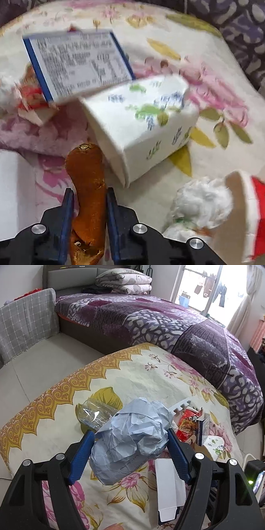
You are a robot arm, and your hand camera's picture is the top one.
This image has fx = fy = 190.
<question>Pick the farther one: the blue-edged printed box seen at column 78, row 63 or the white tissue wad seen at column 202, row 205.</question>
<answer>The blue-edged printed box.</answer>
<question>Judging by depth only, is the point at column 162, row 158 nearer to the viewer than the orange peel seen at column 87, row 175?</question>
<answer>No.</answer>
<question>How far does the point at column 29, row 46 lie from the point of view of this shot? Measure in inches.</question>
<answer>4.2 inches.</answer>
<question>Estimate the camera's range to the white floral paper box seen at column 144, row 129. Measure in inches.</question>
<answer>4.3 inches.</answer>
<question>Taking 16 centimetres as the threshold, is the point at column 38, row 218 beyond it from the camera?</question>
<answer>No.</answer>
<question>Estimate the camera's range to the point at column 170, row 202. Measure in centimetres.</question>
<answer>12.8 centimetres.</answer>
